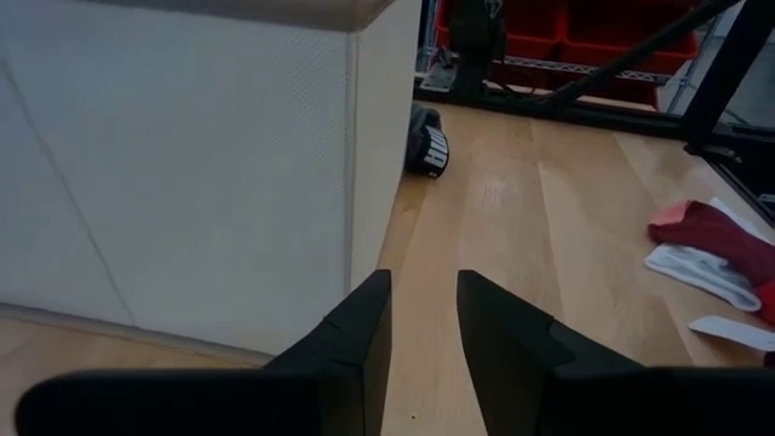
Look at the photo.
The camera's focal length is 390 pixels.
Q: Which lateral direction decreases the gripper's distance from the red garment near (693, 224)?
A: right
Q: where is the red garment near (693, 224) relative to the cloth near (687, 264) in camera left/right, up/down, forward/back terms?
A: right by 2.6 centimetres, up by 3.5 centimetres, forward by 2.7 centimetres
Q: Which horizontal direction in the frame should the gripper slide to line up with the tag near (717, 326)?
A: right
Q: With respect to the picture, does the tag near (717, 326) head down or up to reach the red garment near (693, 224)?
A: up
